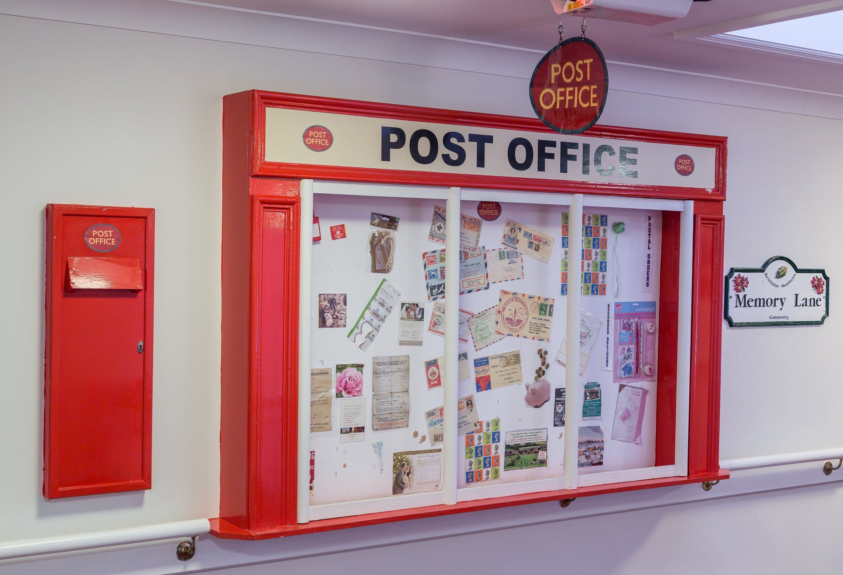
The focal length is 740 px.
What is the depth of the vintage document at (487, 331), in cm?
333.4
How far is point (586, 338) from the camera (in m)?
3.574
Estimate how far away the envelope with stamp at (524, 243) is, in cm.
340.4
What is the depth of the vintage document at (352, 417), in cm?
307.0
